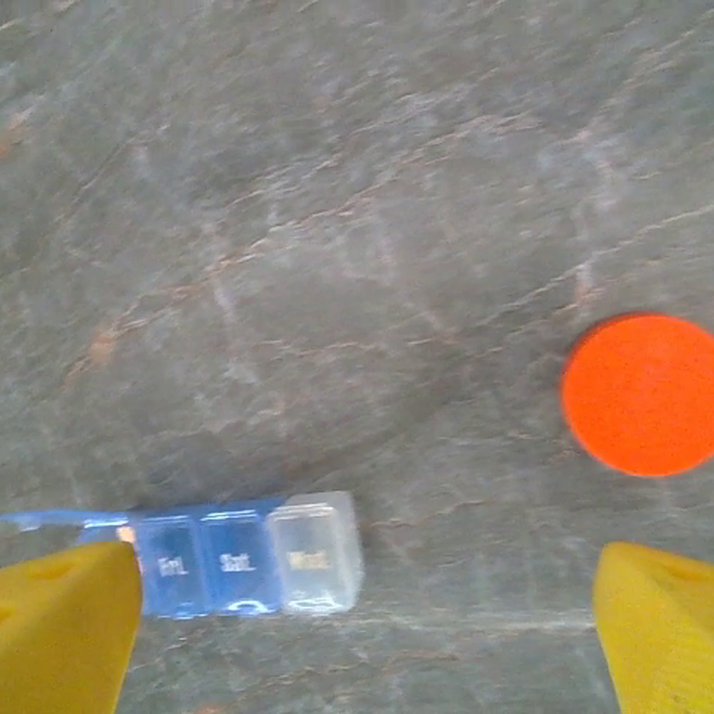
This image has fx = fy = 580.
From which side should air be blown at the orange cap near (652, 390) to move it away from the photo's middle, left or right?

left

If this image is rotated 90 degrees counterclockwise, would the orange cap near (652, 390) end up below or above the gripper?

above

